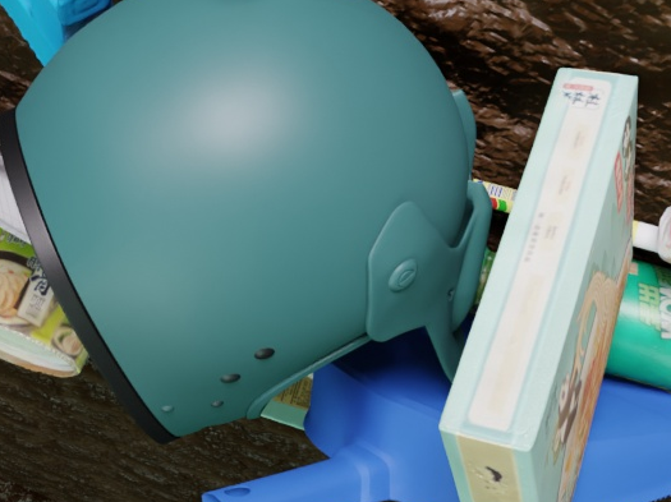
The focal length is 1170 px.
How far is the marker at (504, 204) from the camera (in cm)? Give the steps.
Edge pixels: (487, 195), (656, 239)
Physical size across the view: about 9.6 cm
Size in the image = sqrt((656 - 487)^2 + (239 - 195)^2) = 175 px
Distance = focal length * physical size / size in the image = 1170 * 9.6 / 175 = 64.2 cm
